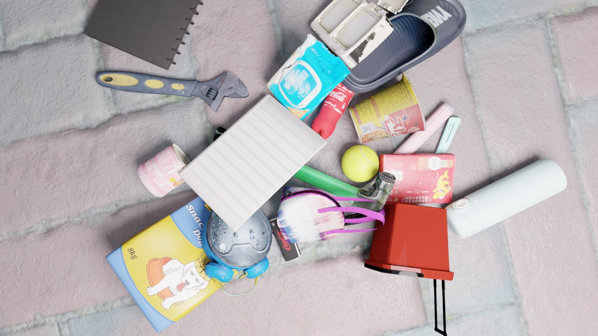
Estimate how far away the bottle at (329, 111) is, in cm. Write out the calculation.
Endpoints: (345, 86), (318, 134)
Physical size ≈ 9.7 cm
Size in pixels = √((345 - 318)² + (134 - 86)²) = 55 px
Focal length ≈ 430 px
Depth = focal length × physical size / size in pixels = 430 × 9.7 / 55 = 75.8 cm
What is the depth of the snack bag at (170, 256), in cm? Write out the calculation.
Endpoints: (115, 273), (210, 209)
Physical size ≈ 19.8 cm
Size in pixels = √((210 - 115)² + (273 - 209)²) = 115 px
Depth = focal length × physical size / size in pixels = 430 × 19.8 / 115 = 74.0 cm
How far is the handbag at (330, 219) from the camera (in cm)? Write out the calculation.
Endpoints: (277, 215), (384, 215)
Physical size ≈ 17.8 cm
Size in pixels = 384 - 277 = 107 px
Depth = focal length × physical size / size in pixels = 430 × 17.8 / 107 = 71.5 cm
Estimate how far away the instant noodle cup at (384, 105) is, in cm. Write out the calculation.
Endpoints: (353, 123), (417, 100)
Physical size ≈ 11.9 cm
Size in pixels = √((417 - 353)² + (123 - 100)²) = 68 px
Depth = focal length × physical size / size in pixels = 430 × 11.9 / 68 = 75.2 cm
